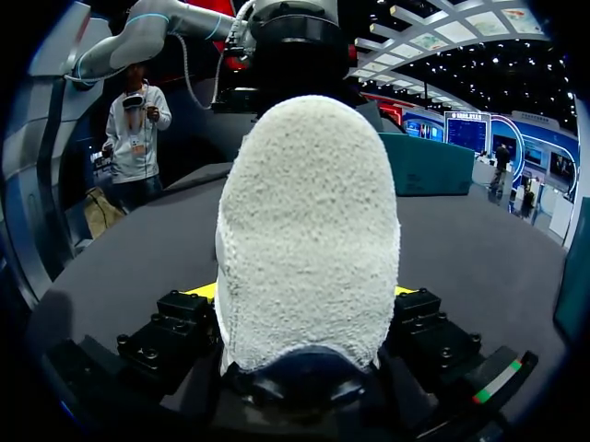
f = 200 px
Kindly provide the distance between the surface at (239, 186) and the surface at (462, 186). Give it in millimeters.
=> around 620 millimetres
Kindly provide the distance between the surface at (268, 331) and the surface at (264, 285). Give it in millimeters.
=> around 15 millimetres
Kindly provide the distance between the surface at (173, 312) and the surface at (274, 327). Give it in millimeters.
=> around 48 millimetres
Which of the surface at (264, 285) and the surface at (438, 120) is at the front, depth-wise?
=> the surface at (264, 285)
Which is nearer in depth, the surface at (462, 186) or the surface at (268, 331)?
=> the surface at (268, 331)
